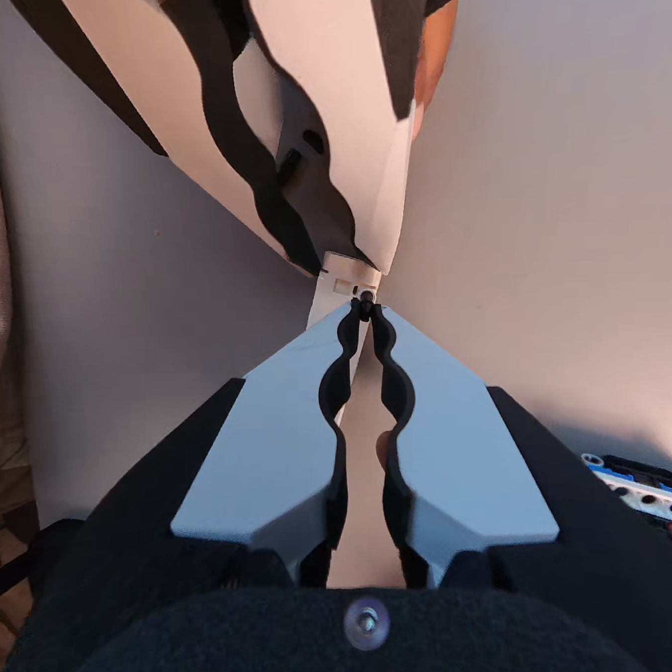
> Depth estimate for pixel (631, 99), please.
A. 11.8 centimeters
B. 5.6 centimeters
A
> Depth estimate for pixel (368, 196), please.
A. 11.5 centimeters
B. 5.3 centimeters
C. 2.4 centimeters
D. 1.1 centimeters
A
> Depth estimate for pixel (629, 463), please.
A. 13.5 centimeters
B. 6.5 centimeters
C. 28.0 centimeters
A
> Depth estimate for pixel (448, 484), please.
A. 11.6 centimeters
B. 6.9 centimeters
B
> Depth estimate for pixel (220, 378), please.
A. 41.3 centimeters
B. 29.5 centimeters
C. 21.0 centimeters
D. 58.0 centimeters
C
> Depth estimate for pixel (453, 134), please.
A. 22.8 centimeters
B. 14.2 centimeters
B
